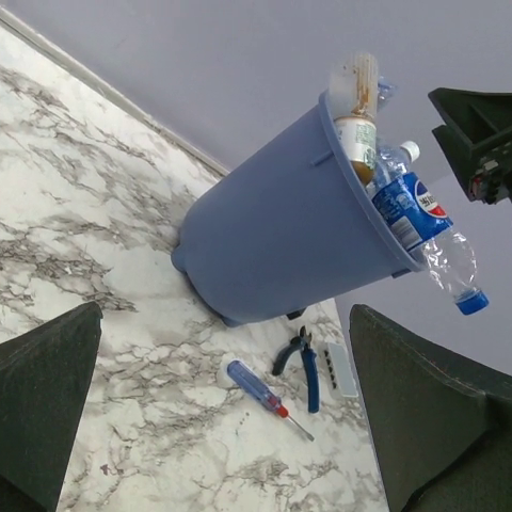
How far away from the viewer does the bottle at [412, 212] sit in centimetres?
40.9

How far away from the viewer does the bin at [286, 235] sit in centimetres?
46.8

Is the bin at [286, 235] located on the left relative to the gripper in this image?
No.

Tell me if the bottle at [412, 212] is further right than the fingers.
Yes.

